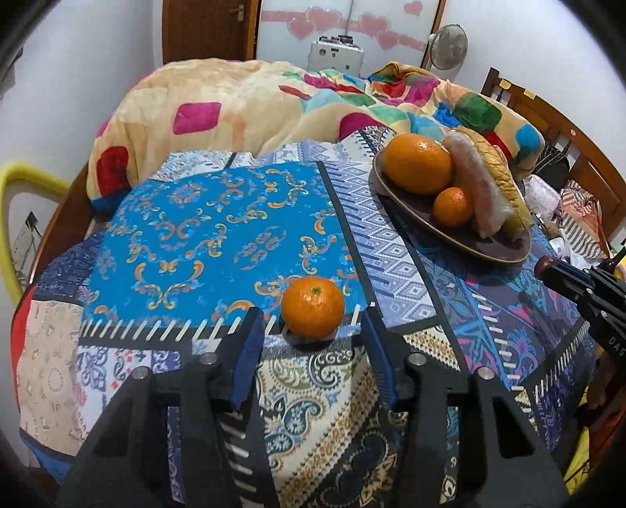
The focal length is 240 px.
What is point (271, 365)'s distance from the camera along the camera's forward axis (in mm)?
112

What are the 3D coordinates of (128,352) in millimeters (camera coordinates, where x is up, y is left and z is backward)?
(-59, 107, -100)

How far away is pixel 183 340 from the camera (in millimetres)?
113

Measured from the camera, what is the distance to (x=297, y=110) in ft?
1.34

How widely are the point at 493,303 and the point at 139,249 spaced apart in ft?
0.91

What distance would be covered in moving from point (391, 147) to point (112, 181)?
51.3 centimetres

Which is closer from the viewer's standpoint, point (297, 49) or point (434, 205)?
point (434, 205)

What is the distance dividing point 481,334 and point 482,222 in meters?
0.09

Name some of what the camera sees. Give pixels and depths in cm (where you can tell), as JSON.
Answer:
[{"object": "colourful blanket", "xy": [274, 102], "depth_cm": 39.7}, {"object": "plate", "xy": [489, 246], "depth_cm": 17.8}, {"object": "wooden headboard", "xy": [548, 117]}, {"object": "small orange", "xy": [313, 307], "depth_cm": 11.2}, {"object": "patterned cloth", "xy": [196, 242], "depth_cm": 15.8}, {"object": "yellow tube", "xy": [26, 172]}]

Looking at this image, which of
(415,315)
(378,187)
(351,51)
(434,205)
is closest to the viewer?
(415,315)

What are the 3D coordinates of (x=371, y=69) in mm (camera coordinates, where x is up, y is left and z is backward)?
(1527, -481, -1548)

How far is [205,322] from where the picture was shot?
0.401 ft

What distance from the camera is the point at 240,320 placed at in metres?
0.13

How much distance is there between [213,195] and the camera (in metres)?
0.19

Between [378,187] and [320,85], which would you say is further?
[320,85]

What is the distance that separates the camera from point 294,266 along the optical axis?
0.509 feet

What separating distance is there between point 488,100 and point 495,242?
0.65 meters

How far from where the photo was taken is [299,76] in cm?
65.5
